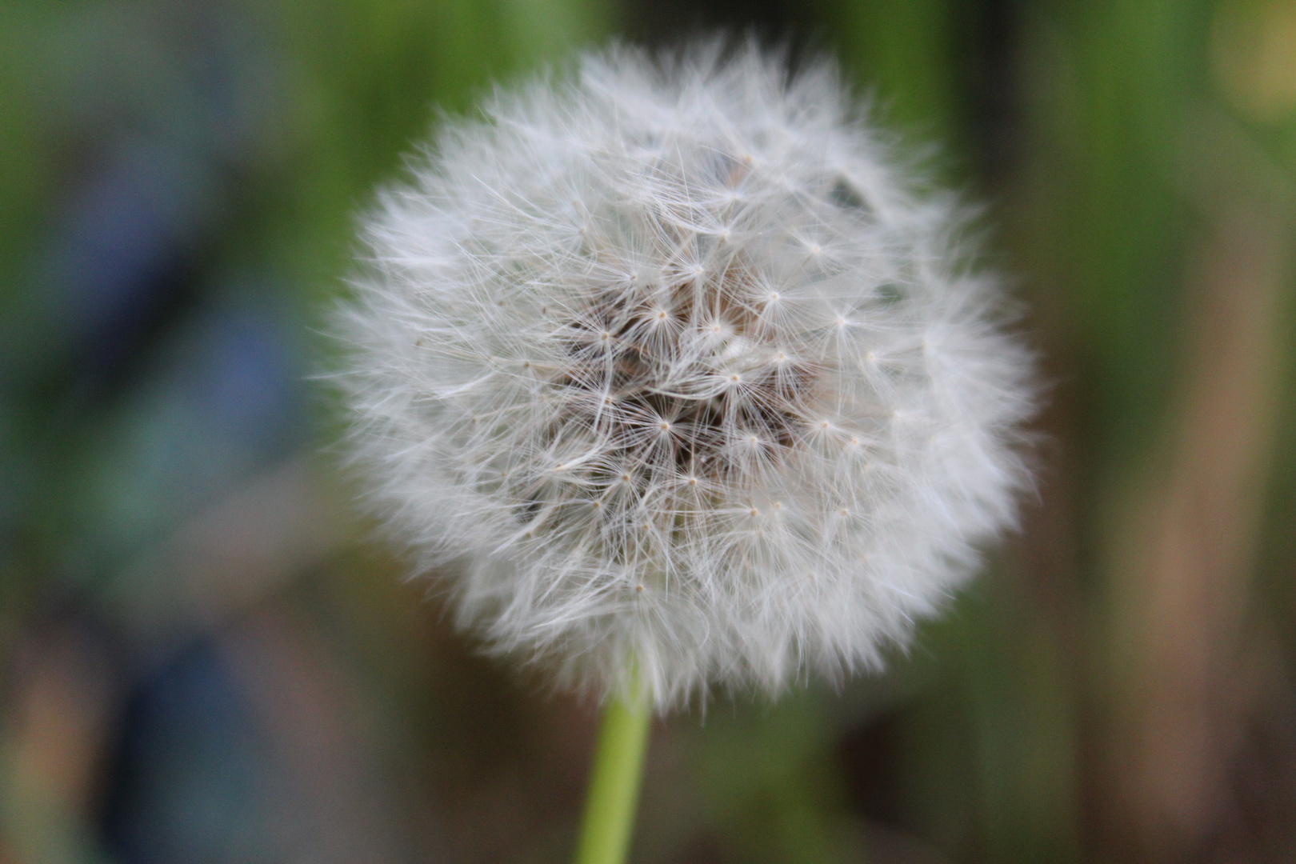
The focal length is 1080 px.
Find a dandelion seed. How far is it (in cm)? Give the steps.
Pixel: (679, 351)
Edges: (368, 217), (995, 533)
Size in the image = sqrt((995 - 368)^2 + (533 - 217)^2) = 702 px
True size: about 4.4 cm
Depth = focal length * true size / size in the image = 1080 * 4.4 / 702 = 6.8 cm
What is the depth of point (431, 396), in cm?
6.8
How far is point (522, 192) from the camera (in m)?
0.07
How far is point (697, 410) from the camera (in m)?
0.07
